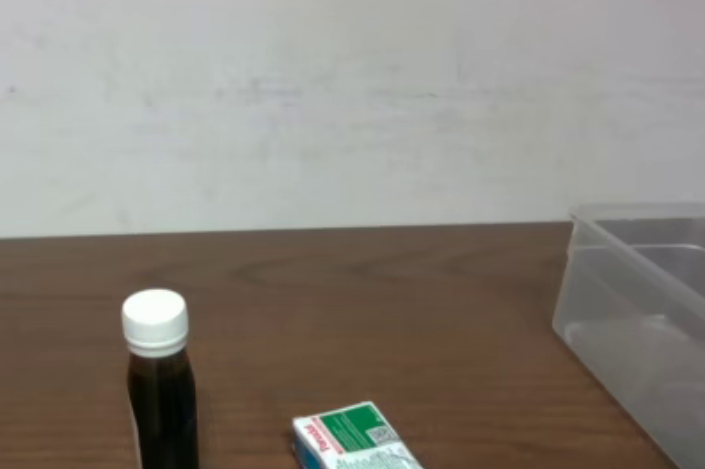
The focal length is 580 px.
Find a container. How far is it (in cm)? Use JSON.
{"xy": [695, 324], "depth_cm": 31.0}
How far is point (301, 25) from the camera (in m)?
0.521
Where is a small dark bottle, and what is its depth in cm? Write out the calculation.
Position in the image: (153, 313)
Opposite edges: (131, 400), (194, 394)
Size in the image = sqrt((194 - 131)^2 + (400 - 394)^2) = 63 px
Physical size ≈ 3.0 cm
Depth = focal length * physical size / size in the image = 580 * 3.0 / 63 = 27.6 cm
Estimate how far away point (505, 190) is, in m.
0.627
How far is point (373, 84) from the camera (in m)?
0.554
